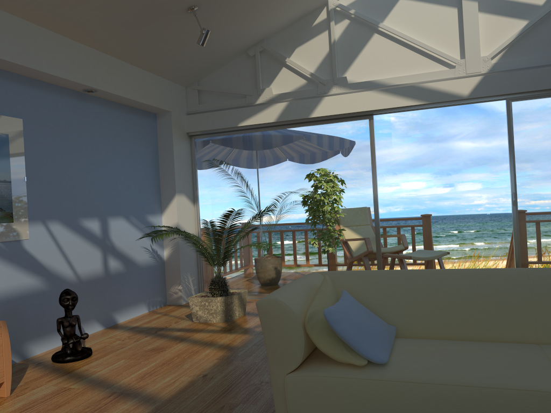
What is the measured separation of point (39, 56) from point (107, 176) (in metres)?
1.31

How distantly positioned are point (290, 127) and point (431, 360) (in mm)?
3705

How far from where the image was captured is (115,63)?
453 centimetres

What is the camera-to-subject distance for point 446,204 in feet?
36.1

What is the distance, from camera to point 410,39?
191 inches

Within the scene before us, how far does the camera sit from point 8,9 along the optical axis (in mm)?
3395

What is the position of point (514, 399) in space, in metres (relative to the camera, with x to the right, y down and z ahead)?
(0.89, 0.72, 1.77)

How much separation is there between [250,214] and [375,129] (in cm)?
664

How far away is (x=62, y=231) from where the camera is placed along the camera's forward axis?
405 centimetres

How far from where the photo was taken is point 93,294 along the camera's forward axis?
4.37 metres

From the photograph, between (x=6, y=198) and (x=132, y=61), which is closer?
(x=6, y=198)

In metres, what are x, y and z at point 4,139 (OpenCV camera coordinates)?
(-2.02, -0.50, 3.56)

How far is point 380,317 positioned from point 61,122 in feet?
10.3

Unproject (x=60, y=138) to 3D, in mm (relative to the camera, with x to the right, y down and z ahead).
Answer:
(-1844, -584, 4093)

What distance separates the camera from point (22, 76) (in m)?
3.76

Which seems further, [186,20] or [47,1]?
[186,20]

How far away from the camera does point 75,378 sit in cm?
314

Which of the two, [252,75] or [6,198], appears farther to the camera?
[252,75]

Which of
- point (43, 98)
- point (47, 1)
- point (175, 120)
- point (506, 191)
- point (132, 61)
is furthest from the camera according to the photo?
point (506, 191)

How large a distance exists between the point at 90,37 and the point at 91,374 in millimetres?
2734

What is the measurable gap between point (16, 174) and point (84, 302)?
1.29 meters

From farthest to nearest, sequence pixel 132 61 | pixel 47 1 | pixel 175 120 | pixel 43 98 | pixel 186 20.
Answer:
1. pixel 175 120
2. pixel 132 61
3. pixel 186 20
4. pixel 43 98
5. pixel 47 1

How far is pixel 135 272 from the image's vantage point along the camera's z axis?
4.96m
